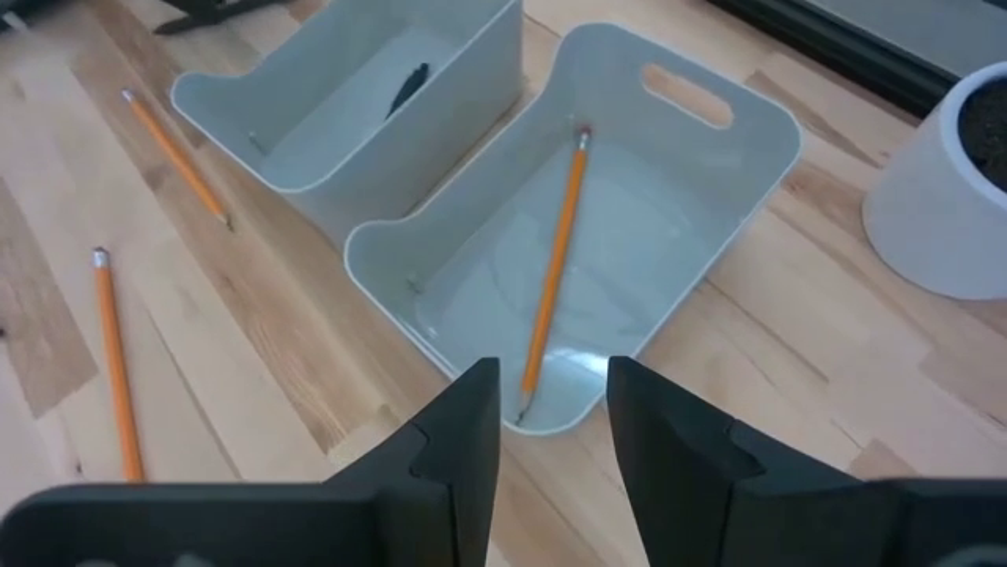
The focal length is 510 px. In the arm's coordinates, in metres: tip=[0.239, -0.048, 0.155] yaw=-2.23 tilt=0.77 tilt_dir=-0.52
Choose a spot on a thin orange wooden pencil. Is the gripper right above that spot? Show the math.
Thin orange wooden pencil: at (103, 266)
Going straight down, the gripper lands at: (568, 452)
Offset right in the picture ~ -0.317 m
Offset up in the picture ~ 0.124 m
Picture right, in the arm's axes = (cos(yaw), sin(yaw)) = (cos(-2.23), sin(-2.23)) = (-0.612, -0.790)
Picture up, in the arm's axes = (-sin(yaw), cos(yaw)) = (0.790, -0.612)
Move = offset right * picture right + offset up * picture up = -0.317 * (-0.612, -0.790) + 0.124 * (0.790, -0.612) = (0.292, 0.175) m
Goal = tip + move = (0.239, -0.048) + (0.292, 0.175) = (0.531, 0.127) m
Distance to move = sqrt(0.292**2 + 0.175**2) = 0.340 m
Lined up (within 0.02 m)? 0.340 >= 0.02, so no
